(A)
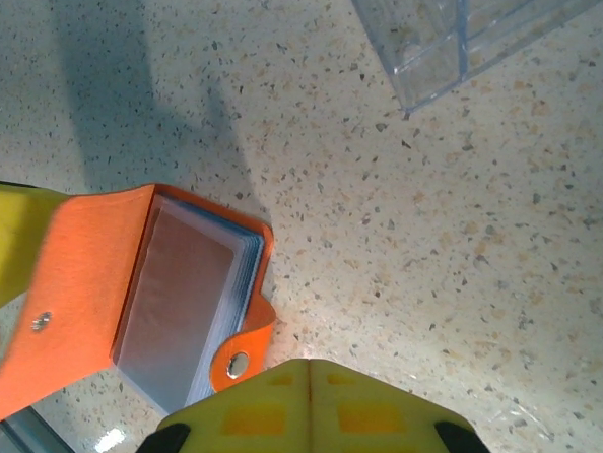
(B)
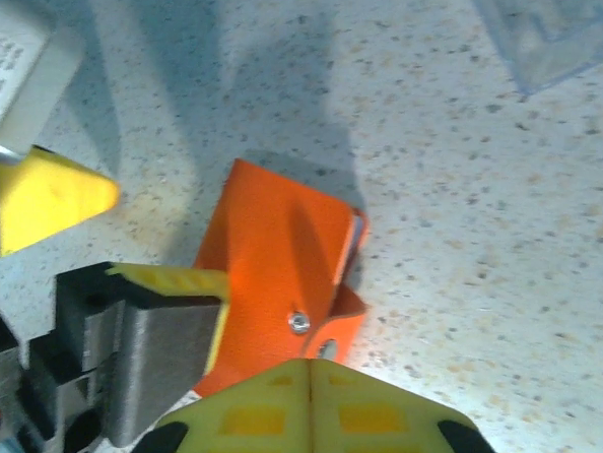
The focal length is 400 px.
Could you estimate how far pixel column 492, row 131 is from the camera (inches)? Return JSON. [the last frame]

{"value_in": 5.7}

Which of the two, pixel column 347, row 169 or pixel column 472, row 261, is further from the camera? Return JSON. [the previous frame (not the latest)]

{"value": "pixel column 347, row 169"}

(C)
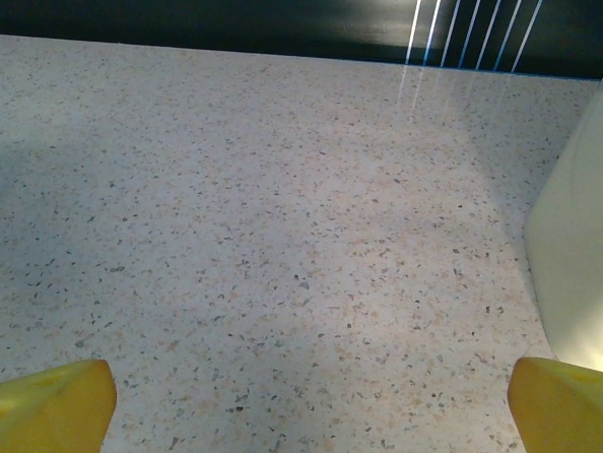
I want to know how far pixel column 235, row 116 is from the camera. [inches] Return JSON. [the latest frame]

{"value_in": 12.6}

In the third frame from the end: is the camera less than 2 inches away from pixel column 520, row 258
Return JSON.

{"value": false}

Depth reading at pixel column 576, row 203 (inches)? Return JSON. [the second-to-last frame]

{"value_in": 5.1}

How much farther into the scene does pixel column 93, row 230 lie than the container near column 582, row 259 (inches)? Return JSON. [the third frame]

{"value_in": 2.5}

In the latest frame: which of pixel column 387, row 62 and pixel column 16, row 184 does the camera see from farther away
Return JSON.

{"value": "pixel column 387, row 62"}

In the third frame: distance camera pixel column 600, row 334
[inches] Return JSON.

{"value_in": 6.1}

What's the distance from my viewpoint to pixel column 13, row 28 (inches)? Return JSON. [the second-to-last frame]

{"value_in": 3.9}

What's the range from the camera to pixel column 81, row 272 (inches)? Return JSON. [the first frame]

{"value_in": 6.2}

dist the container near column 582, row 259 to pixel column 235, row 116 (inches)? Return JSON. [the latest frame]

{"value_in": 10.0}

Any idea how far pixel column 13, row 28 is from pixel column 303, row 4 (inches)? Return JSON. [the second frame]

{"value_in": 4.9}

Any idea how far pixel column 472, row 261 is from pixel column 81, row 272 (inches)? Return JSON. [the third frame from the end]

{"value_in": 5.8}

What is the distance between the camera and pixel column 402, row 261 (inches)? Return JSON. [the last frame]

{"value_in": 8.7}

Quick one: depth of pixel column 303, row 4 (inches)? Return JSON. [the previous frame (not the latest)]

{"value_in": 7.3}

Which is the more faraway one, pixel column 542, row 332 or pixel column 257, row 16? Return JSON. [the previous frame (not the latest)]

{"value": "pixel column 257, row 16"}

